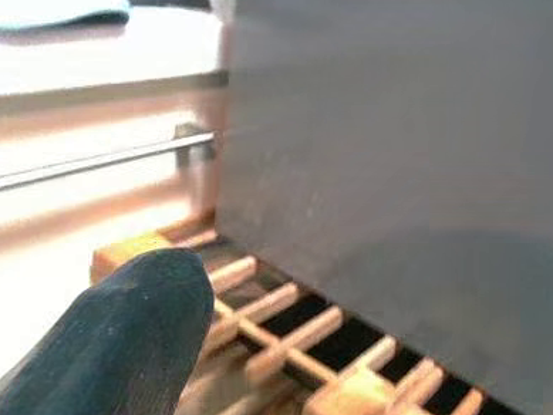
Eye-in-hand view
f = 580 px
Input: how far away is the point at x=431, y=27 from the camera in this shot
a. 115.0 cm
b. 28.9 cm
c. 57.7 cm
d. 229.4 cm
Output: b. 28.9 cm
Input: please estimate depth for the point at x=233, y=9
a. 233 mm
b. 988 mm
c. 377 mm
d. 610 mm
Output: c. 377 mm
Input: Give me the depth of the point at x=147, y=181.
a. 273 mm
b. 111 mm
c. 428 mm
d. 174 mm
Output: c. 428 mm
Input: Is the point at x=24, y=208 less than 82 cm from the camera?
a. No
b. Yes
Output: b. Yes
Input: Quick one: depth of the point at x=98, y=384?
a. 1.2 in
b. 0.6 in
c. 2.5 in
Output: c. 2.5 in
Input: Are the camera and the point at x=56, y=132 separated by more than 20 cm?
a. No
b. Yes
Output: b. Yes
